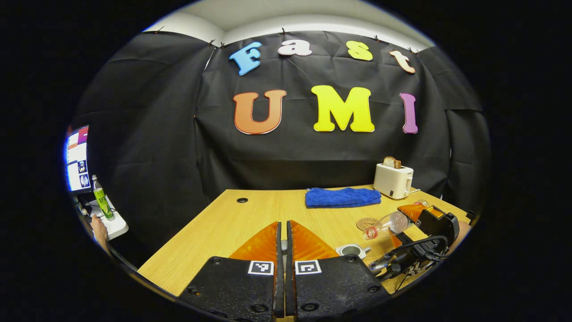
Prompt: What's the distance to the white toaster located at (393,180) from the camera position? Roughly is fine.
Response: 50 cm.

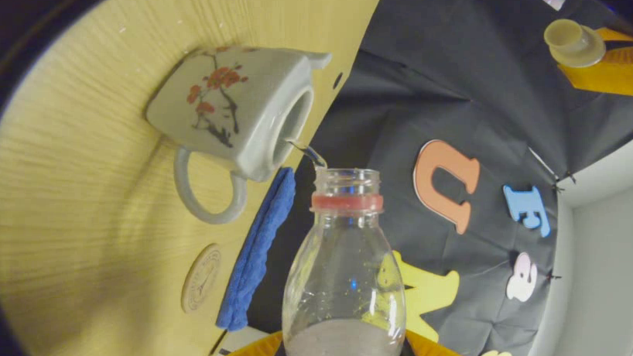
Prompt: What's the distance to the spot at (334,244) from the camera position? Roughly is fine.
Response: 10 cm.

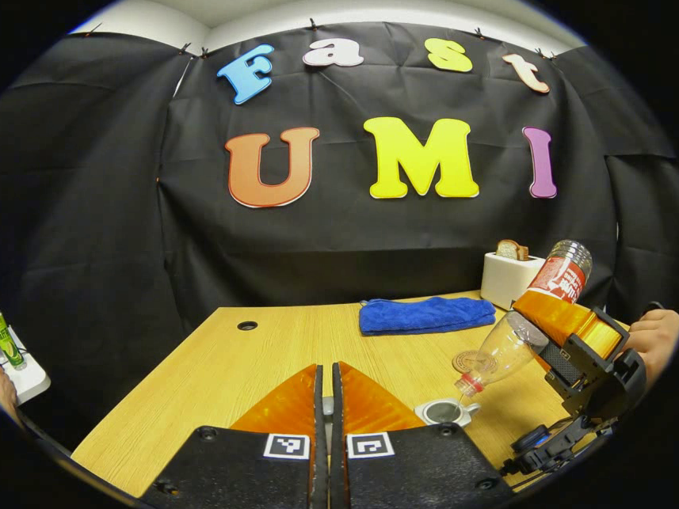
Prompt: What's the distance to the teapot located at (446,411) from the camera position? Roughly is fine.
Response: 21 cm.

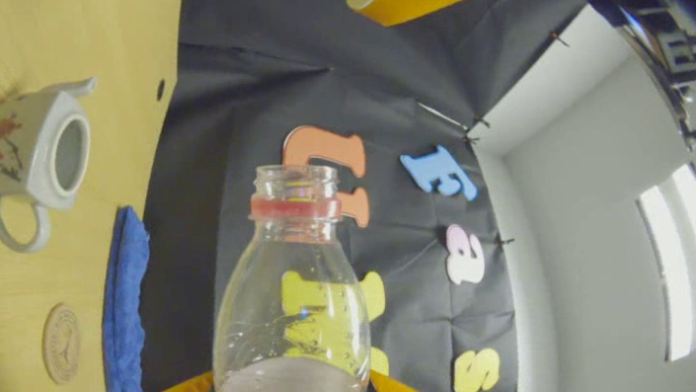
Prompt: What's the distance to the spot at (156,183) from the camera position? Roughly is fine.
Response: 69 cm.

